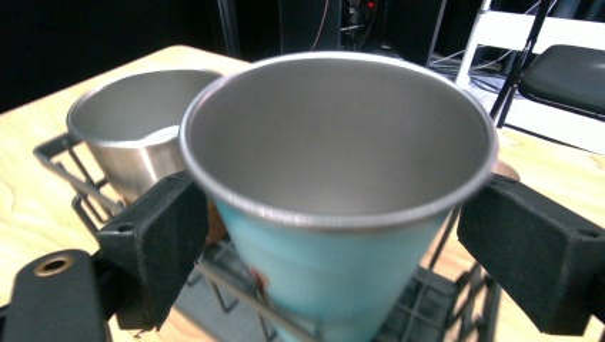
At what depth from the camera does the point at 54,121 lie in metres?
0.382

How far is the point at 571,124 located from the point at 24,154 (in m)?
1.783

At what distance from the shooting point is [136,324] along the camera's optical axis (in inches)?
2.51

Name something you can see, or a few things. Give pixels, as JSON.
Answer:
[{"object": "teal-sided cup", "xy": [336, 235]}]

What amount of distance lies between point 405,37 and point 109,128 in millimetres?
1753

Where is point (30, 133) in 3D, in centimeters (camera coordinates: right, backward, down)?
(-32.1, -36.4, -4.4)

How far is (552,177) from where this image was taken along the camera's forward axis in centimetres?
29.2

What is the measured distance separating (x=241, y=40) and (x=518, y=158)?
142.1 cm

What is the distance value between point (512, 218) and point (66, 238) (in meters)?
0.303

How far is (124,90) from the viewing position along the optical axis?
6.86 inches

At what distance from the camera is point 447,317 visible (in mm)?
159

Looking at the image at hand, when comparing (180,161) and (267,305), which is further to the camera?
(180,161)

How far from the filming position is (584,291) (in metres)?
0.060

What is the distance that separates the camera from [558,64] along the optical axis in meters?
0.856

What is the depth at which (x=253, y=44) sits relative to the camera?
148.3 cm

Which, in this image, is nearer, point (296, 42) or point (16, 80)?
point (16, 80)

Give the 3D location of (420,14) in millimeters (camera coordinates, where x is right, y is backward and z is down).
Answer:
(569, -1486, -752)

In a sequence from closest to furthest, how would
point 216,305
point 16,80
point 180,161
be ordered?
point 180,161 → point 216,305 → point 16,80
